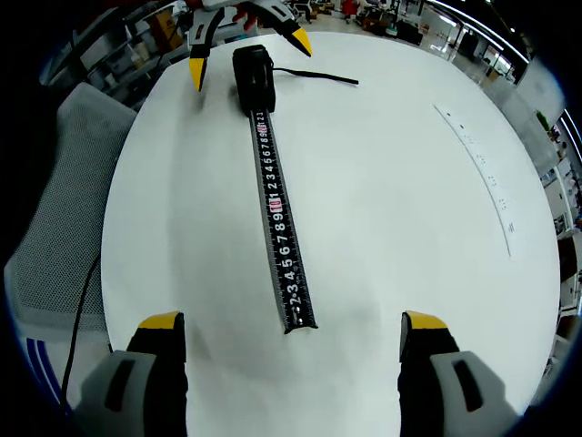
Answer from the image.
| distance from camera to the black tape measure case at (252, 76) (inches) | 6.5 |
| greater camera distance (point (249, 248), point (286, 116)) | point (286, 116) |
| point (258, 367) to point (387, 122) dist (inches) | 12.4 |
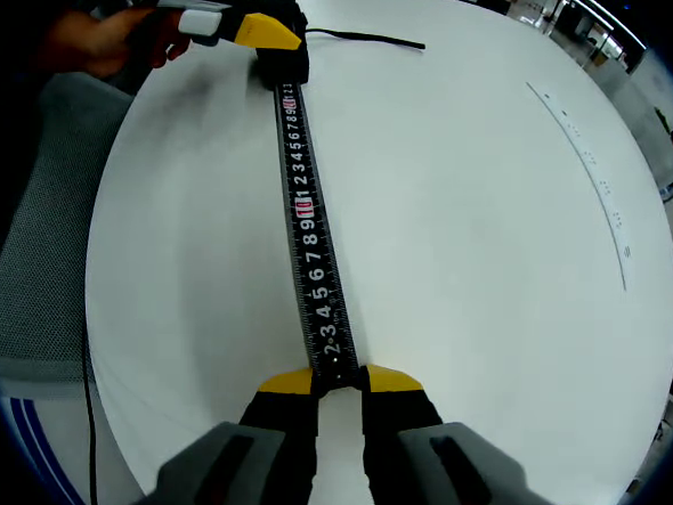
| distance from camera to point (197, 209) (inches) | 6.1 |
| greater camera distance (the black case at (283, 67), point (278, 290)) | black case at (283, 67) |
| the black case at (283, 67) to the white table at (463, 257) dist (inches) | 8.2 |
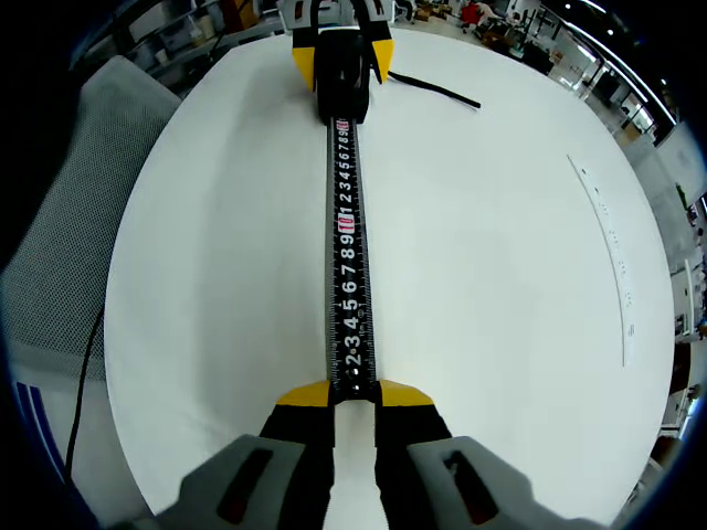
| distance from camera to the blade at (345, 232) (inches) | 5.6 |
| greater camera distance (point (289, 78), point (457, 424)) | point (289, 78) |
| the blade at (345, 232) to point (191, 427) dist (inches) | 7.2 |
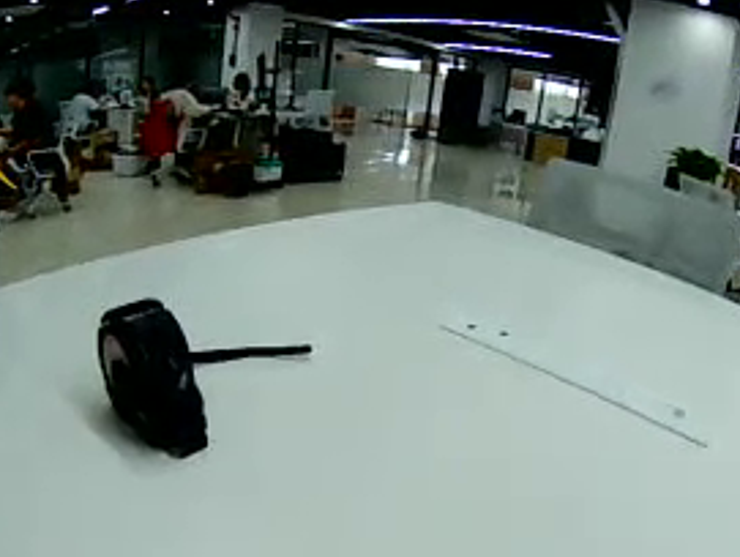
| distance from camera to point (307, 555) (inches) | 11.1 |
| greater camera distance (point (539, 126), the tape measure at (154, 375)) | point (539, 126) |
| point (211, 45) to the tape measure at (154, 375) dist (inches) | 284.8 |
